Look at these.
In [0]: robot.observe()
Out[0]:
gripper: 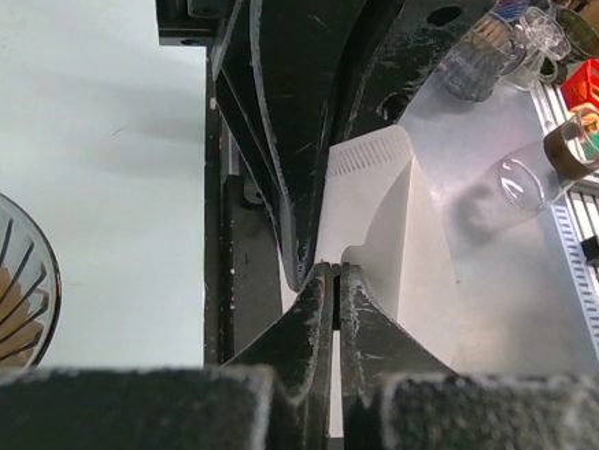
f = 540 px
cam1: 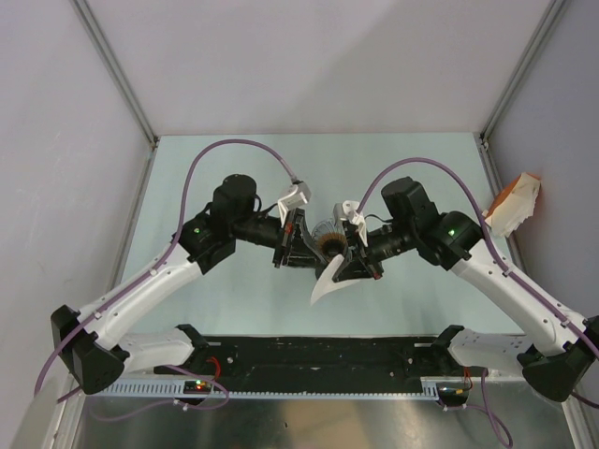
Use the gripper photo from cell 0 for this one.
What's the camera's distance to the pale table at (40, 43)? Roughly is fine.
About 50 centimetres.

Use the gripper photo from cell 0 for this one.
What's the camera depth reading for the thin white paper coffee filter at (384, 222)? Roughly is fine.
About 15 centimetres.

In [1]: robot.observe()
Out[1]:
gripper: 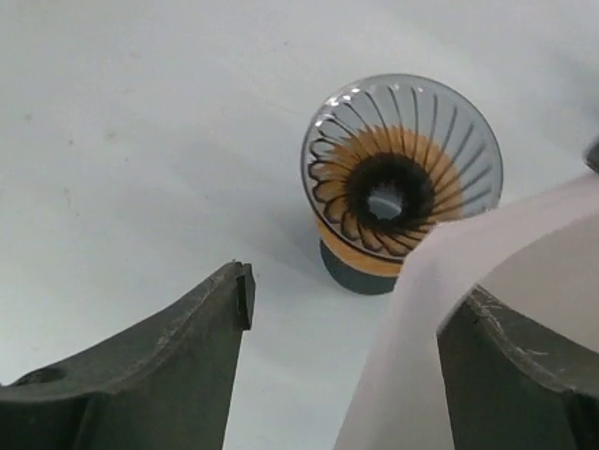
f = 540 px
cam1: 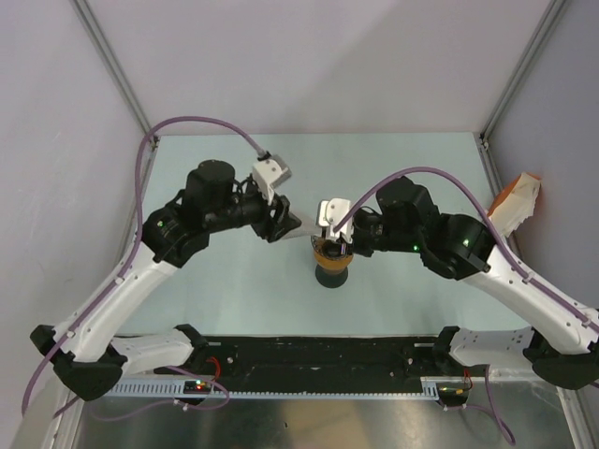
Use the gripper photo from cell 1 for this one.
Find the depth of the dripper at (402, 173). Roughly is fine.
About 35 centimetres.

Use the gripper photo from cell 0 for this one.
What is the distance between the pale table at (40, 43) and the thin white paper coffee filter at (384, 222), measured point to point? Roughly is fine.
About 47 centimetres.

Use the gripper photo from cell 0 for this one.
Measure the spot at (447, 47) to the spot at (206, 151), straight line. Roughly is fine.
About 43 centimetres.

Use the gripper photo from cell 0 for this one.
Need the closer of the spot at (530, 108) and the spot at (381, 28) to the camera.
The spot at (381, 28).

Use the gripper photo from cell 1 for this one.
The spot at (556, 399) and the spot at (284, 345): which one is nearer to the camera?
The spot at (556, 399).

